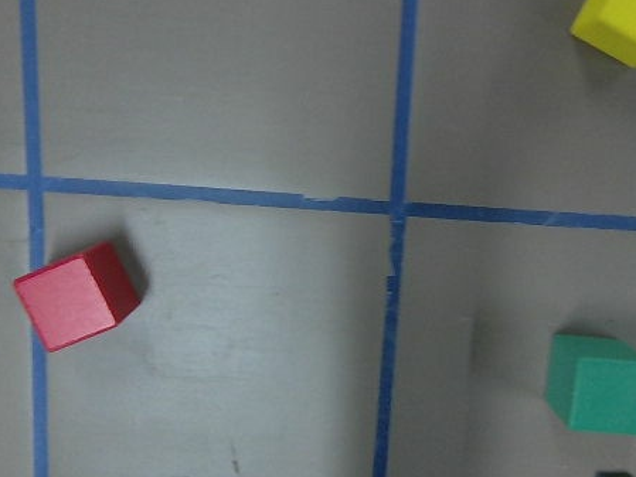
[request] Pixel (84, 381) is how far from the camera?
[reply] ~0.459 m
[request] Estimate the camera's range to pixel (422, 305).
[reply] ~0.446 m
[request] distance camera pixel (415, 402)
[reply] ~0.458 m
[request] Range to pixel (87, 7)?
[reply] ~0.418 m
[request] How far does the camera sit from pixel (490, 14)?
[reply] ~0.416 m
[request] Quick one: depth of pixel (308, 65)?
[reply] ~0.422 m
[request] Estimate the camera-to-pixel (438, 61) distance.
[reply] ~0.420 m
